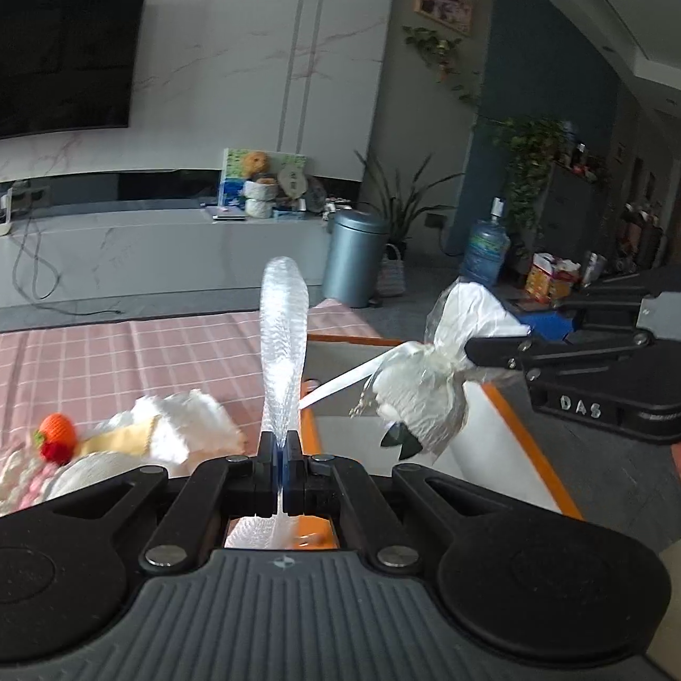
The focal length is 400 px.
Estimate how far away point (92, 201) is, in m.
1.533
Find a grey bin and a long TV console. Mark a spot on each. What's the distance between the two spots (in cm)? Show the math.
Grey bin: at (356, 259), depth ~ 164.0 cm
Long TV console: at (123, 248), depth ~ 145.7 cm
Difference in the image plane ~ 95.0 cm
Depth difference = 164.0 - 145.7 = 18.3 cm
Straight-line distance = sqrt(difference in the image plane**2 + depth difference**2) = sqrt(95.0**2 + 18.3**2) = 96.7 cm
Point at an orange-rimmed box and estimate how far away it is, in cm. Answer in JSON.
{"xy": [525, 444], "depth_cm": 32.3}
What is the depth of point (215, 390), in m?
0.504
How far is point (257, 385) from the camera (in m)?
0.524
